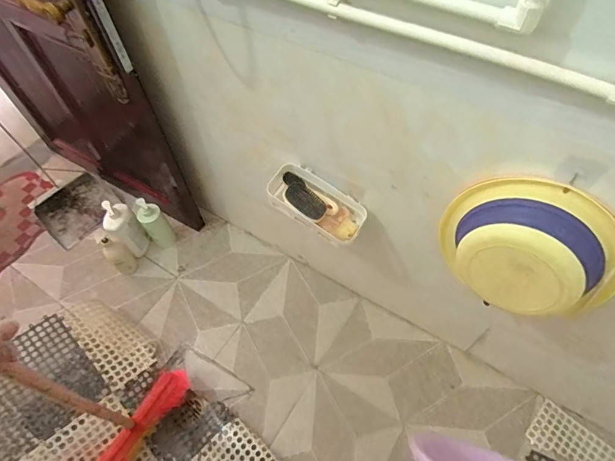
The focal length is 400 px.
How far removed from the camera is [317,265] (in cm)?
141.2

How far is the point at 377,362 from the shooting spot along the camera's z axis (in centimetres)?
123.7

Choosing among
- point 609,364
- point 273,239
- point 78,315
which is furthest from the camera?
point 273,239

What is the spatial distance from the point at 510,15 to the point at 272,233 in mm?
1019

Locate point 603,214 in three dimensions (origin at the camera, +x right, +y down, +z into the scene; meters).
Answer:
(0.452, -0.025, 0.614)

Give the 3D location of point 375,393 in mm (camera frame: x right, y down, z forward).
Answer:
(202, 485, 1197)

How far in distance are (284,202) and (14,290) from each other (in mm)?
1104

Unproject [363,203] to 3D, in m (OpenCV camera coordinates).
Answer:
(0.137, -0.064, 0.974)

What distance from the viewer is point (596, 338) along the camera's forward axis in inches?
32.98

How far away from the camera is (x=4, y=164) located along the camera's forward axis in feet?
5.508

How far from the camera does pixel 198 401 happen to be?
49.62 inches

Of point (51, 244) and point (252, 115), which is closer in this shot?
point (252, 115)

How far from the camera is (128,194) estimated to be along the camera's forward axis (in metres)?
1.535

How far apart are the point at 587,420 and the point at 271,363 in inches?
35.50

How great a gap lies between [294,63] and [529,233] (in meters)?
0.554

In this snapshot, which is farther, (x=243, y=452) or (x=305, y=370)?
(x=305, y=370)

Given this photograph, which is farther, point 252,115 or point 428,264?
point 252,115

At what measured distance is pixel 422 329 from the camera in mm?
1278

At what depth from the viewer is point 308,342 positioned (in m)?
1.267

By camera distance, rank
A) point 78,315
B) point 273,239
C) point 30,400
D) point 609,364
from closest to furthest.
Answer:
point 609,364 → point 30,400 → point 78,315 → point 273,239

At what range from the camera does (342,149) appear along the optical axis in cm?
92.9

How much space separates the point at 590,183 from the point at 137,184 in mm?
1430

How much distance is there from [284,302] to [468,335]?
573 millimetres
